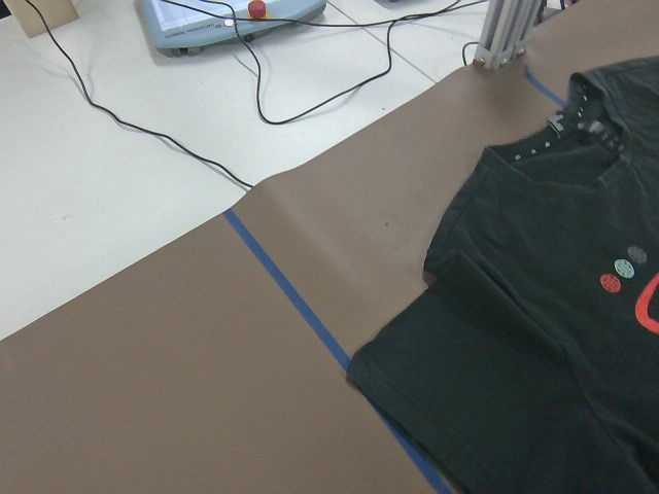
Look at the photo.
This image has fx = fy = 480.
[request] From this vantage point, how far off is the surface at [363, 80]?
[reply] approx. 29.6 inches
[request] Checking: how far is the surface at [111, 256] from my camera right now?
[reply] approx. 23.2 inches
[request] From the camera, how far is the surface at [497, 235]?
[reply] approx. 18.3 inches
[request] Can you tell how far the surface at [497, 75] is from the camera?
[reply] approx. 23.3 inches
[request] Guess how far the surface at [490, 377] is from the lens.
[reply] approx. 15.6 inches
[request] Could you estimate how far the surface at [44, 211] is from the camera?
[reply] approx. 24.8 inches
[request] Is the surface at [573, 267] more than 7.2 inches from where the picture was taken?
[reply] yes
